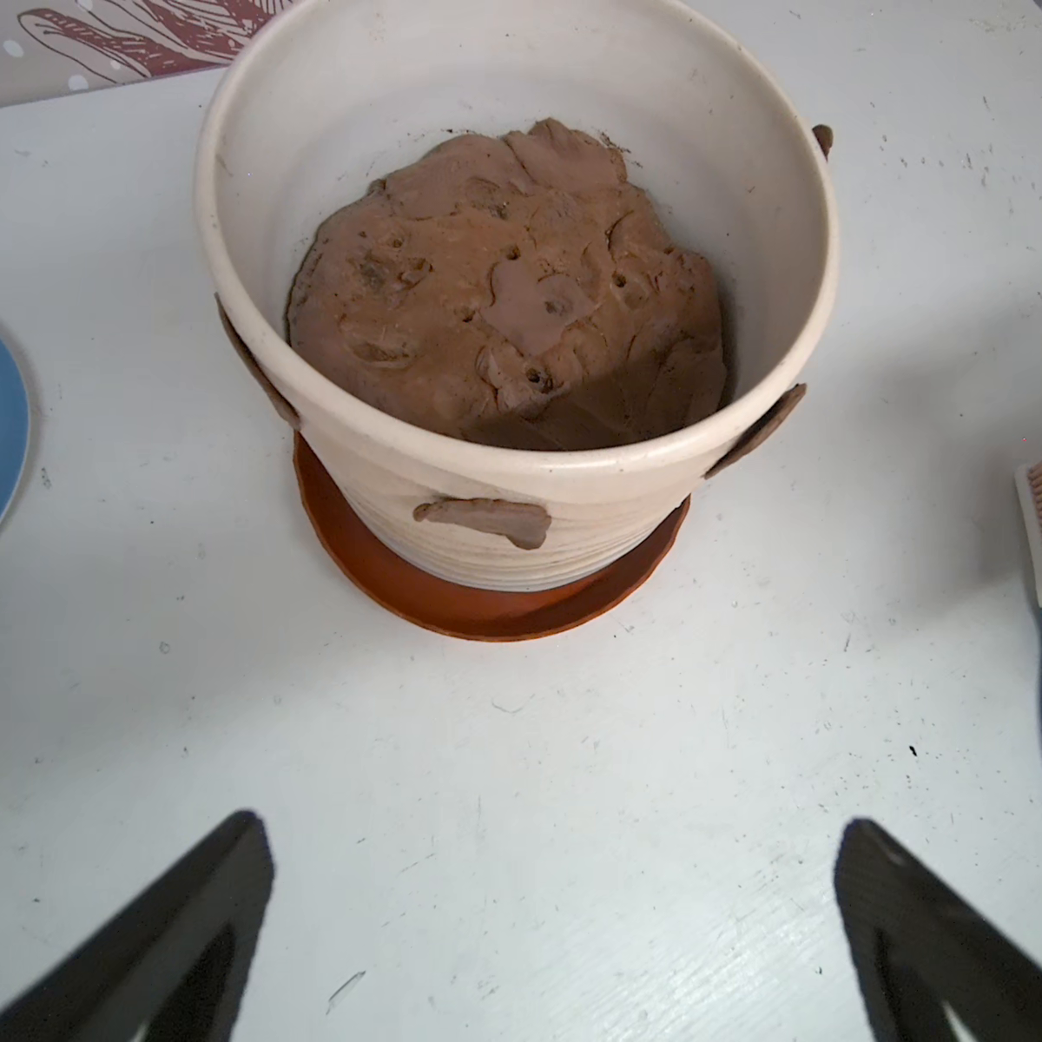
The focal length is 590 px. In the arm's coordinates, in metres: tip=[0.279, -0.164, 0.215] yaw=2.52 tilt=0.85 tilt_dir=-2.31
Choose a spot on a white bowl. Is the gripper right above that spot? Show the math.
White bowl: pixel (351, 84)
Where the gripper would land: (502, 782)
Error right in the picture ≈ -0.071 m
Error up in the picture ≈ 0.236 m
Picture right, in the arm's axes = (cos(yaw), sin(yaw)) = (cos(2.52), sin(2.52)) = (-0.813, 0.582)
Picture up, in the arm's axes = (-sin(yaw), cos(yaw)) = (-0.582, -0.813)
Move = error right * picture right + error up * picture up = -0.071 * (-0.813, 0.582) + 0.236 * (-0.582, -0.813) = (-0.080, -0.233) m
New position = tip + move = (0.279, -0.164) + (-0.080, -0.233) = (0.199, -0.397) m
Length of the move = sqrt((-0.080)^2 + (-0.233)^2) = 0.246 m
Lined up (within 0.02 m)? 0.246 >= 0.02, so no
